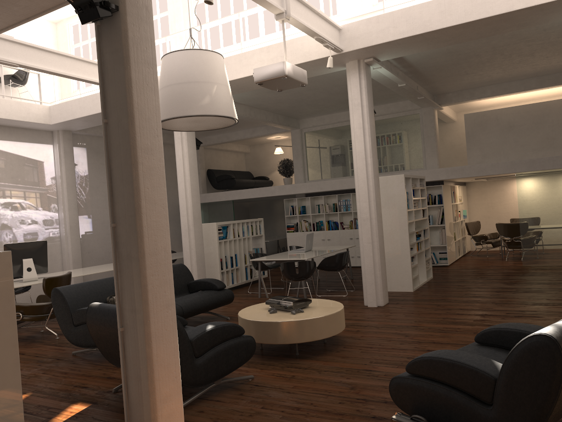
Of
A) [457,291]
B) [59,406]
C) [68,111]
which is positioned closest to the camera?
[59,406]

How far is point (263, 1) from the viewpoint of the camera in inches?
269

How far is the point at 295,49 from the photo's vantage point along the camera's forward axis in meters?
9.73

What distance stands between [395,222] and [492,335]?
6.67m

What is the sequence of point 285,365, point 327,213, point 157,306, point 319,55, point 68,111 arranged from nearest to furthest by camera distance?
point 157,306, point 285,365, point 319,55, point 68,111, point 327,213

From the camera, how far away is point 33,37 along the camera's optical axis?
47.1ft

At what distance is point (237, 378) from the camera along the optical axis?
589cm

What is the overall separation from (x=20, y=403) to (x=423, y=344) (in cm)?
518

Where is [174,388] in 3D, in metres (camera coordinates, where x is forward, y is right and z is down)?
(4.53, -0.99, 1.65)

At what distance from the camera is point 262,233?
14.9 metres

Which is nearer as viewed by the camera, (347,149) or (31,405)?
(31,405)

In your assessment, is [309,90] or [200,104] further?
[309,90]

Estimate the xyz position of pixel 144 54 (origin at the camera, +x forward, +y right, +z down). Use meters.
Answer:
(4.48, -1.26, -1.44)

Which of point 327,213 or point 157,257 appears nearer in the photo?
point 157,257

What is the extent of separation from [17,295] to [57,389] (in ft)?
27.4

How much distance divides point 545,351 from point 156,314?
3.11 meters

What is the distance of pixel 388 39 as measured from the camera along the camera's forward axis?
8.79 meters

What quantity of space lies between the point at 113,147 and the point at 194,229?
791 cm

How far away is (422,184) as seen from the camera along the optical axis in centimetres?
1267

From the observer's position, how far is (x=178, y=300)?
29.1 feet

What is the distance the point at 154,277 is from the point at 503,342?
3.34 m

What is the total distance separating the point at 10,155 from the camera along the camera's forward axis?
1350 centimetres

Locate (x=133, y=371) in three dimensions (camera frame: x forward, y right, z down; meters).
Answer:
(4.40, -1.34, 1.45)
